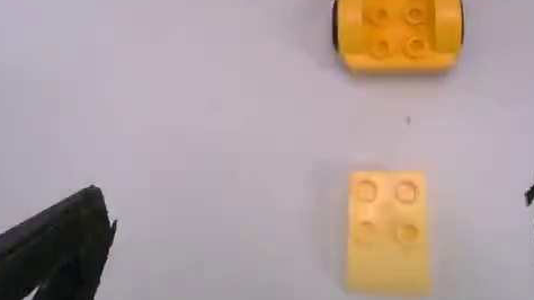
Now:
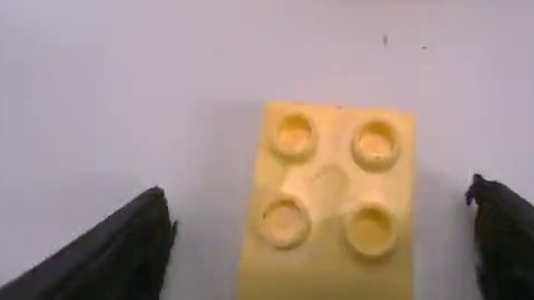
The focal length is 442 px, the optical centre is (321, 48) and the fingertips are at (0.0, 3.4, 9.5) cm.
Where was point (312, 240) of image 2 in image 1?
[380, 240]
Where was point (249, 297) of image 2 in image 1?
[355, 267]
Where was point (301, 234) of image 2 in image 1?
[375, 237]
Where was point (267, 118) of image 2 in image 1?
[352, 181]
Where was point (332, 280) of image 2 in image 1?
[392, 257]
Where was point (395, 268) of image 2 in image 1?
[420, 251]
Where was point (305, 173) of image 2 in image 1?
[373, 207]
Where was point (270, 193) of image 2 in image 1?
[358, 218]
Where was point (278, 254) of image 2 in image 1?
[366, 247]
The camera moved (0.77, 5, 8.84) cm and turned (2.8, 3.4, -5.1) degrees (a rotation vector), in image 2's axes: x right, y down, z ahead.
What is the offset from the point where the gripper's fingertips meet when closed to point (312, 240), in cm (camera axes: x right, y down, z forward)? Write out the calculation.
Match in image 1: (380, 240)
Lens distortion: small, but the parallax is too slight for a reliable depth
Estimated depth ≈ 8.2 cm
Right of the camera = (x - centre x) · depth / focal length = (312 - 321) · 8.2 / 442 = -0.2 cm
Down from the camera = (y - centre y) · depth / focal length = (240 - 48) · 8.2 / 442 = 3.6 cm
Offset = (right, down, depth) - fingertips = (-0.2, 3.6, 8.2) - (0.0, 3.4, 9.5) = (-0.2, 0.2, -1.3) cm
Between the fingers? yes
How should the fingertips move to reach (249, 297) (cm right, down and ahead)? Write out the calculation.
Match in image 1: (355, 267)
Lens distortion: small
Corrected for the turn = (355, 267) rotated by (-2.8, -3.4, 5.1) degrees = (308, 295)
Disparity in x = 308 - 249 = 59 px
Pixels from centre = 308 - 321 = -13 px
Depth = (focal length · move right - pixels from centre · move ahead) / disparity = (442 · 0.77 - (-13) · 8.84) / 59 = (340.34 - (-114.92)) / 59 = 455.26 / 59 = 7.7 cm
Right of the camera = (x - centre x) · depth / focal length = (249 - 321) · 7.7 / 442 = -1.3 cm
Down from the camera = (y - centre y) · depth / focal length = (297 - 48) · 7.7 / 442 = 4.3 cm
Offset = (right, down, depth) - fingertips = (-1.3, 4.3, 7.7) - (0.0, 3.4, 9.5) = (-1.3, 0.9, -1.8) cm
Between the fingers? yes
